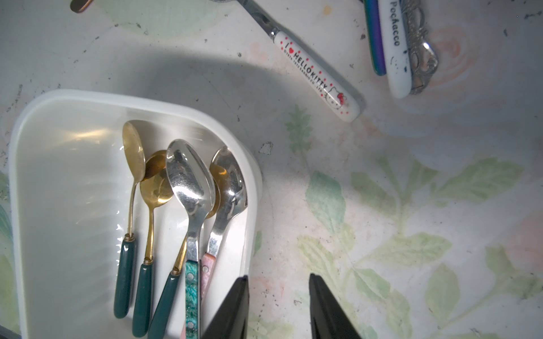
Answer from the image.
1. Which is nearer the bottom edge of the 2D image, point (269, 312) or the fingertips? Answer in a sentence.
Point (269, 312) is closer to the bottom edge than the fingertips.
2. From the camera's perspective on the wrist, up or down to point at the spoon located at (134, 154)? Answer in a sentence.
In the gripper's camera frame, the direction toward the spoon located at (134, 154) is up.
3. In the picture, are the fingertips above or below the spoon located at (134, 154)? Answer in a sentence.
The fingertips appear below the spoon located at (134, 154) in the picture.
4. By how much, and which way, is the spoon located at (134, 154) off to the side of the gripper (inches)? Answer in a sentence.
The lateral shift required before the jaws line up with the spoon located at (134, 154) is 4.5 inches left.
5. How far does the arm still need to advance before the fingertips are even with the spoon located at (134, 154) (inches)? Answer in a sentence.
To be level with the spoon located at (134, 154), the gripper must still advance 3.2 inches.
